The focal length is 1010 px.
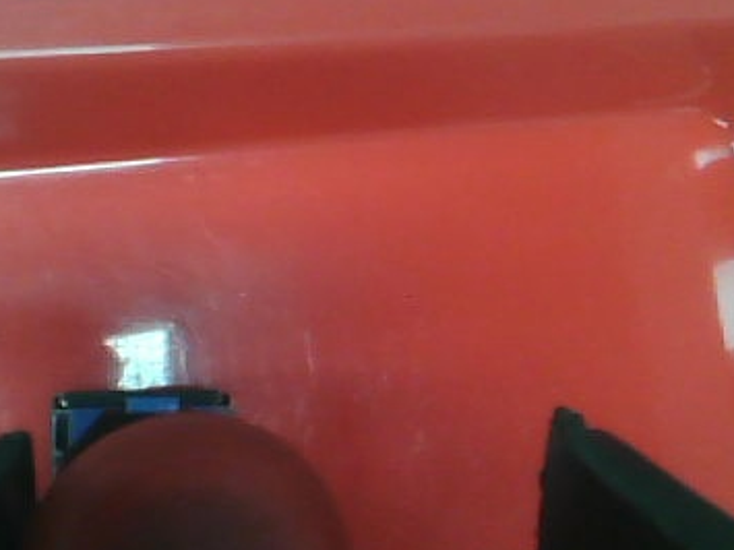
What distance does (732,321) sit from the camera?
9.00 inches

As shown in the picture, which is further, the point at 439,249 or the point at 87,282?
the point at 439,249

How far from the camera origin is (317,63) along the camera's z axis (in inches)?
7.09

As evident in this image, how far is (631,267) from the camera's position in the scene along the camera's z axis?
223mm

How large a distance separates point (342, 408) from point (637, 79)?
9.1 cm

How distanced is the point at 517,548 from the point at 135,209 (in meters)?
0.103

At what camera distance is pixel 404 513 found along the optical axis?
0.668 ft

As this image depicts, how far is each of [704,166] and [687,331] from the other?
0.121 ft

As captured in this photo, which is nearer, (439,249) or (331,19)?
(331,19)

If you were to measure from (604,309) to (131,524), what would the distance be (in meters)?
0.142

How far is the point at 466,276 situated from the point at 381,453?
0.133 ft

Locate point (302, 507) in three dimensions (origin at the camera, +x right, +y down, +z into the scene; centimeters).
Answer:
(-0.7, 2.4, 10.6)

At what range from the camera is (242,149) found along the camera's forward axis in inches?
7.77

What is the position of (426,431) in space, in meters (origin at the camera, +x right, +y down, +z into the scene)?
(0.012, 0.031, 0.206)

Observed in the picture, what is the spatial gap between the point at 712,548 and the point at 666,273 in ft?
0.479

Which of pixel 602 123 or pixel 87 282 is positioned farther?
pixel 602 123

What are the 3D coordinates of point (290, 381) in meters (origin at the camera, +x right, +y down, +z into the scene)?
(-0.015, 0.021, 0.198)

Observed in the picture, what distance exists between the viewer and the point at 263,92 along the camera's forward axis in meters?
0.184

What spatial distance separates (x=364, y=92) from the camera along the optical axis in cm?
19.2

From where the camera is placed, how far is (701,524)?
0.296ft

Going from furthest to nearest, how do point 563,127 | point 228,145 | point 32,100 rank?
point 563,127, point 228,145, point 32,100

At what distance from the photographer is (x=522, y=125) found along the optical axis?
8.56 inches

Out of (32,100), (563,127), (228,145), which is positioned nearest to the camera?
(32,100)
